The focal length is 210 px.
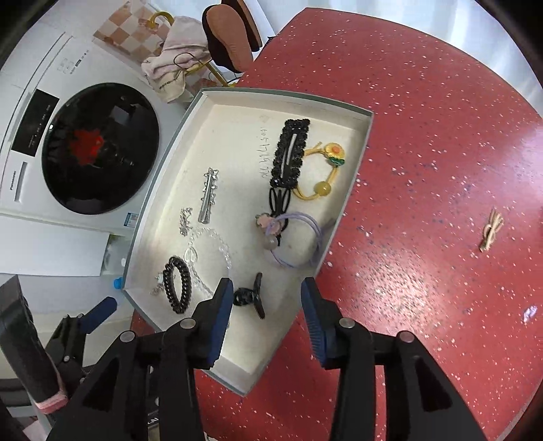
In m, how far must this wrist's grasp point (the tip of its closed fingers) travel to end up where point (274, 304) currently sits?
0.066

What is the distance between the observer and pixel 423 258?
147 mm

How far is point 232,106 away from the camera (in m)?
0.232

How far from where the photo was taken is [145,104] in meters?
0.568

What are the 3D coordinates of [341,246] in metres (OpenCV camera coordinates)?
(0.067, 0.013, 0.176)

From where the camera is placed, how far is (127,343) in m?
0.063

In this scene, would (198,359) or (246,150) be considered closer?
(198,359)

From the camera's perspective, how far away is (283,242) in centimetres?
19.1

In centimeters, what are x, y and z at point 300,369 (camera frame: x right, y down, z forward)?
(3.4, 13.7, 17.4)

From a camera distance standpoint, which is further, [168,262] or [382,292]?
[168,262]

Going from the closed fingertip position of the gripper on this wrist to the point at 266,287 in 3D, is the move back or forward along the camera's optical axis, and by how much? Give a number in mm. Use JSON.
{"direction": "forward", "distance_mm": 62}

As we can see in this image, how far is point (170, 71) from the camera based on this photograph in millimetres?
396

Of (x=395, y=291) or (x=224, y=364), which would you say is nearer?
(x=395, y=291)

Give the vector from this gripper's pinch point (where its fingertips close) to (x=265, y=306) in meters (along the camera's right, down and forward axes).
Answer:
(-0.002, 0.035, 0.061)

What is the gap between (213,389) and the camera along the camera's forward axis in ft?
0.667

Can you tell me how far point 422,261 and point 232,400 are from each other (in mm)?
260

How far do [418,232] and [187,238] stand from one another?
0.786 feet

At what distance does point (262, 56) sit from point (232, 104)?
109 millimetres

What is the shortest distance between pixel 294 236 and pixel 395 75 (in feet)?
0.792

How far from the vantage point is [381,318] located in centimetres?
15.5

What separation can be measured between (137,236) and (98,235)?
707 millimetres

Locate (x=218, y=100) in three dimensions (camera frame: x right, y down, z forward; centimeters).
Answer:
(-6.2, -17.1, 23.0)

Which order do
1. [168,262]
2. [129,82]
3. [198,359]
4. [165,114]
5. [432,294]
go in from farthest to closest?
1. [165,114]
2. [129,82]
3. [168,262]
4. [432,294]
5. [198,359]

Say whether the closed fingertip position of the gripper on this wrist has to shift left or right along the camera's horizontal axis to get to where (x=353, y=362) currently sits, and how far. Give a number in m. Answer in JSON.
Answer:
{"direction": "right", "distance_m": 0.029}

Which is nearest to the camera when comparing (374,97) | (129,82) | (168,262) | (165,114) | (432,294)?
(432,294)

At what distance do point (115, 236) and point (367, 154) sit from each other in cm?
101.2

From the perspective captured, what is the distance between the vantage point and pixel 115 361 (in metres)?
0.054
